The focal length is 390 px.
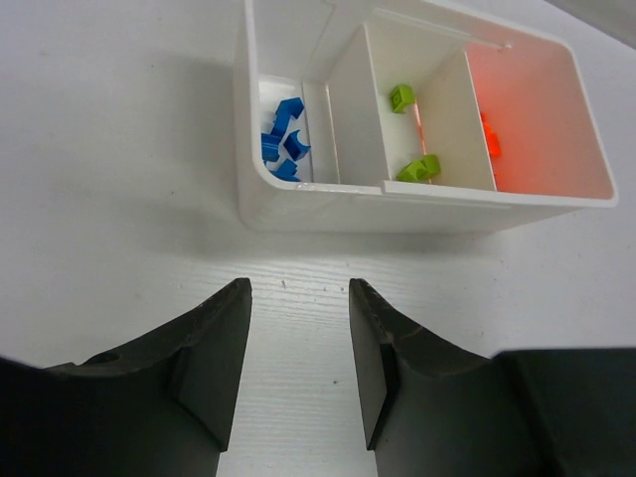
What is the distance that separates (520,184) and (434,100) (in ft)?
0.345

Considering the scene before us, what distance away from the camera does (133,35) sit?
0.873 ft

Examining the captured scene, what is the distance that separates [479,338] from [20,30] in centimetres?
38.5

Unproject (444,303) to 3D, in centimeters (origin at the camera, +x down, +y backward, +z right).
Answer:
(4.7, -30.9, 9.9)

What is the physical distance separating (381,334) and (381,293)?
20.2 centimetres

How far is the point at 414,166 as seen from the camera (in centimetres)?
30.6

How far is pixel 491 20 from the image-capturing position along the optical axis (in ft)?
0.893

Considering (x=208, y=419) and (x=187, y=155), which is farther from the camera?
(x=187, y=155)

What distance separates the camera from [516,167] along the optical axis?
0.341 meters

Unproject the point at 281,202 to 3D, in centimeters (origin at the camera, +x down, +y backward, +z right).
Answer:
(-2.1, -19.6, -1.9)

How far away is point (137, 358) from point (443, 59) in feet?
1.020

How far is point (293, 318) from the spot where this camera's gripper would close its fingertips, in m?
0.114

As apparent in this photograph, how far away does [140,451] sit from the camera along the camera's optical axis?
0.062 metres

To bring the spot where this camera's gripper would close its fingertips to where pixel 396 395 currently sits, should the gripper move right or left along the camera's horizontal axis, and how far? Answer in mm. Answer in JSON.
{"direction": "right", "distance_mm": 19}

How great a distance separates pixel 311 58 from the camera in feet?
0.935

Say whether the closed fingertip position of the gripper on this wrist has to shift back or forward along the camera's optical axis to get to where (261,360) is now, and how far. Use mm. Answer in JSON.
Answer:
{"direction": "forward", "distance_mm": 93}

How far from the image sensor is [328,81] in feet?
1.013

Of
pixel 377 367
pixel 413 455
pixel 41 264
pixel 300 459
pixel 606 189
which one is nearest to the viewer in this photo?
pixel 413 455

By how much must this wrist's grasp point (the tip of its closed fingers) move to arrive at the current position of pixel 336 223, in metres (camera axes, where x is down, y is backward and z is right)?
(-0.030, -0.102, 0.016)

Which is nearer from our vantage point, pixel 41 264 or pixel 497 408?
pixel 497 408

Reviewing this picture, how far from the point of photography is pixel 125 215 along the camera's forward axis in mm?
234

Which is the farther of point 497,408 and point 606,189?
point 606,189

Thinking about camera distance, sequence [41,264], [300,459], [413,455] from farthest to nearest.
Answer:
1. [300,459]
2. [41,264]
3. [413,455]

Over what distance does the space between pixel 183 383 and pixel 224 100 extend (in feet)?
0.813

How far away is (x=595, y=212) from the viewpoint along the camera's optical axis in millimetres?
421

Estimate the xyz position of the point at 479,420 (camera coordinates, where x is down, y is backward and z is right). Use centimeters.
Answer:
(1.9, -4.2, 1.8)

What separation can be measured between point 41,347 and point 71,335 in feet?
0.046
